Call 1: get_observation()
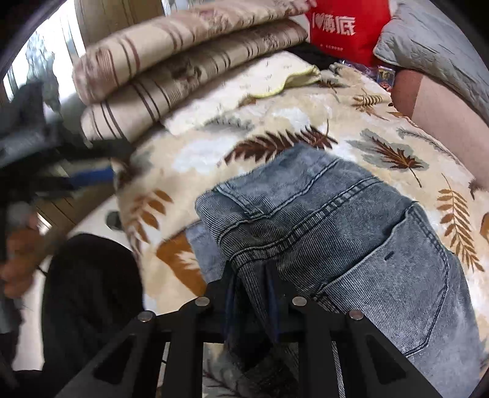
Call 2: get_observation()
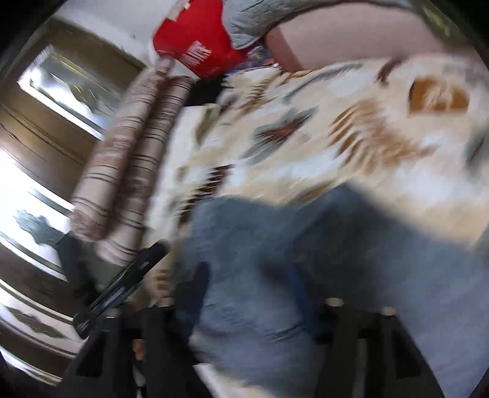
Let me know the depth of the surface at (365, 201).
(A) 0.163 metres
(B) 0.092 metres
(A) 0.163 metres
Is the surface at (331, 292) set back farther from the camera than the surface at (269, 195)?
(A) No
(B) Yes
(A) No
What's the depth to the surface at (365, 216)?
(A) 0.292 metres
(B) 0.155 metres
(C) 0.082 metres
(B) 0.155 metres
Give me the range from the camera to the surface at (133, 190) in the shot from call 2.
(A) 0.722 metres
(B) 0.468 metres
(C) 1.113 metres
(B) 0.468 metres
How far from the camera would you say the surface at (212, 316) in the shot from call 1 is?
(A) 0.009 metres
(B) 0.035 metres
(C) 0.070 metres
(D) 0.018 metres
(C) 0.070 metres
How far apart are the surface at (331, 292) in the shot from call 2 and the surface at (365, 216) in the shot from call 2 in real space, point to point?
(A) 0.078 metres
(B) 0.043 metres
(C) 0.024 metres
(A) 0.078 metres
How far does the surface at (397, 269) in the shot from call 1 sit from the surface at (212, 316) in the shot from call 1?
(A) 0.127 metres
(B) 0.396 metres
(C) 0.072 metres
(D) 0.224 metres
(A) 0.127 metres
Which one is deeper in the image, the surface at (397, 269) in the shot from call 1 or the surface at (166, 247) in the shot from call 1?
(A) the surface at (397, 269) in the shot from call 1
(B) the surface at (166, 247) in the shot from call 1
(B) the surface at (166, 247) in the shot from call 1
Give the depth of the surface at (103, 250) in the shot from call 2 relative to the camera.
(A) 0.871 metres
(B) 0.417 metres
(B) 0.417 metres
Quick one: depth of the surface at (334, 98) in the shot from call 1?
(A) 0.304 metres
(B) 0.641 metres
(A) 0.304 metres
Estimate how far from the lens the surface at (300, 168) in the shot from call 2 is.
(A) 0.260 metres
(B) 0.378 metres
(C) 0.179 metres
(A) 0.260 metres
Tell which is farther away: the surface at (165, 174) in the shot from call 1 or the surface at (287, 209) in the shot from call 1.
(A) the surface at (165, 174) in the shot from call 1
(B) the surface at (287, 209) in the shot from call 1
(A) the surface at (165, 174) in the shot from call 1
